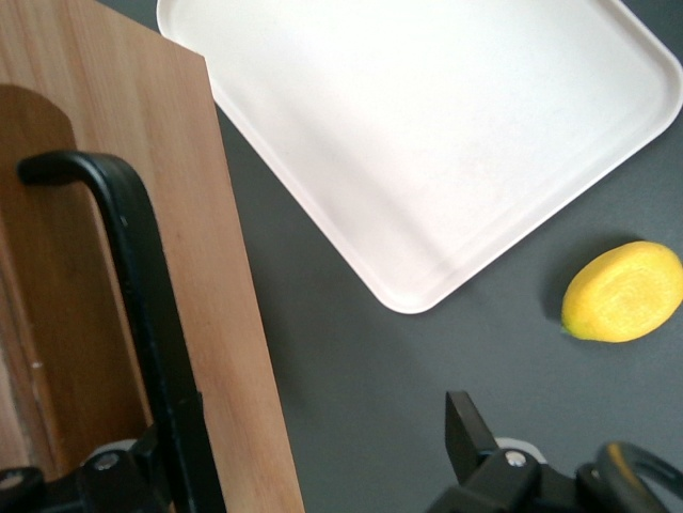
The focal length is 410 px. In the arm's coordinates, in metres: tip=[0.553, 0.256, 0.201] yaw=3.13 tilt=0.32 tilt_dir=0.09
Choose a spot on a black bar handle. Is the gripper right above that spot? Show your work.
Black bar handle: at (151, 310)
Spot straight below the gripper: (414, 279)
Gap right in the image ≈ -0.028 m
Gap up in the image ≈ 0.046 m, ignoring height (the point only appears below the landing spot because of the viewpoint)
Image right, in the arm's axes = (cos(yaw), sin(yaw)) = (cos(3.13), sin(3.13)) = (-1.000, 0.012)
Image up, in the arm's axes = (-sin(yaw), cos(yaw)) = (-0.012, -1.000)
Move = gap right × image right + gap up × image up = -0.028 × (-1.000, 0.012) + 0.046 × (-0.012, -1.000) = (0.027, -0.046) m
New position = tip + move = (0.553, 0.256) + (0.027, -0.046) = (0.580, 0.210) m
Length of the move = √(0.027² + (-0.046)²) = 0.053 m
Lined up (within 0.02 m)? 0.053 ≥ 0.02, so no
